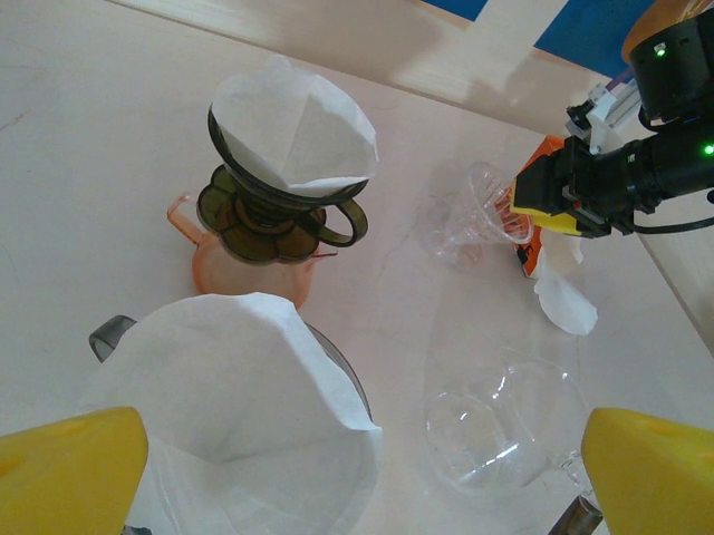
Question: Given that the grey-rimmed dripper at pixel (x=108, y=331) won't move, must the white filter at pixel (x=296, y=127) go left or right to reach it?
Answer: left

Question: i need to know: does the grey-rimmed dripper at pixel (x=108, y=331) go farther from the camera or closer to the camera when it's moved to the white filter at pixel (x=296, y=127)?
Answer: farther

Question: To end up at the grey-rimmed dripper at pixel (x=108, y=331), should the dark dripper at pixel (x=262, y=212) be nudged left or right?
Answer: left

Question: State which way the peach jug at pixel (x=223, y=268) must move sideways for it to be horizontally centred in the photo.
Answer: right

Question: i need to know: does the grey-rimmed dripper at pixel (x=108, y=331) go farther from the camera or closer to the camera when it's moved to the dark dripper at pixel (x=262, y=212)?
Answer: farther

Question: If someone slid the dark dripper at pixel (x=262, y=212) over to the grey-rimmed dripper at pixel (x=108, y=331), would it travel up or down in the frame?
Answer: down

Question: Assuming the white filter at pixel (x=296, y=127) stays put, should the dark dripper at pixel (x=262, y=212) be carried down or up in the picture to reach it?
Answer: up

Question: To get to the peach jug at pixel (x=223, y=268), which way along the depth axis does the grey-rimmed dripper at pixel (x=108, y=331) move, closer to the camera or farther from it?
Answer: farther

